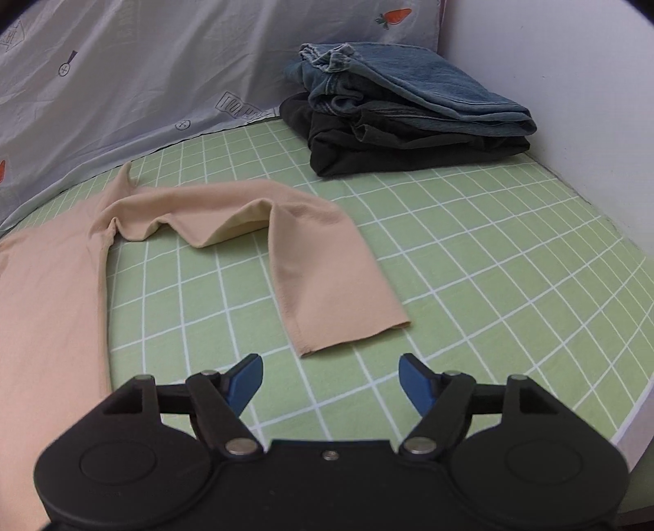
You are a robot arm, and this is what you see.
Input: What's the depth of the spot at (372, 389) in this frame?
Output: 17.6 centimeters
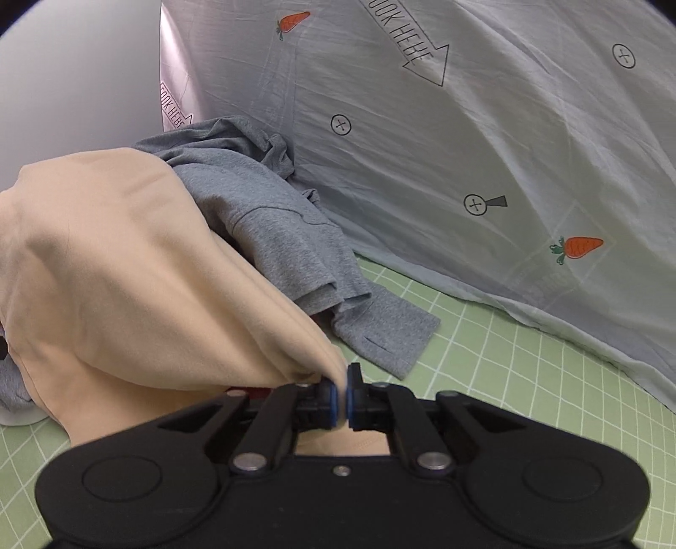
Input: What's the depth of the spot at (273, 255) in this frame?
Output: 23.1 centimeters
